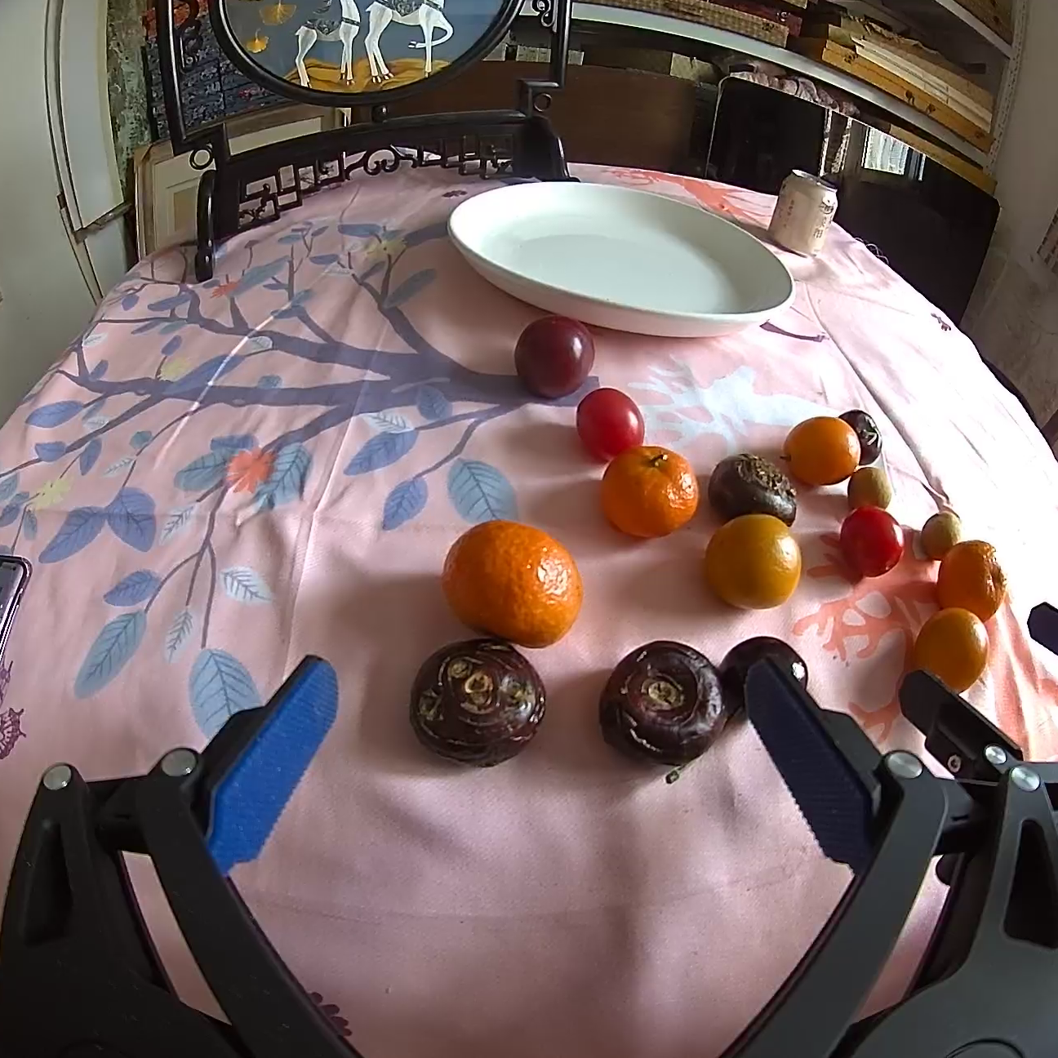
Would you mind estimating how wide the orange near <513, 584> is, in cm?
4.3
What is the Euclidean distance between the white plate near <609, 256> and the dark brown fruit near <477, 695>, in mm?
343
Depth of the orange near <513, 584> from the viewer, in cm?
14.0
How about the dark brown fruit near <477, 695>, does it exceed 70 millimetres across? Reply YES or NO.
NO.
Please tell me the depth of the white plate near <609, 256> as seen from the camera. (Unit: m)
0.355
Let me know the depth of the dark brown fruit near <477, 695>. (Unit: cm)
13.7
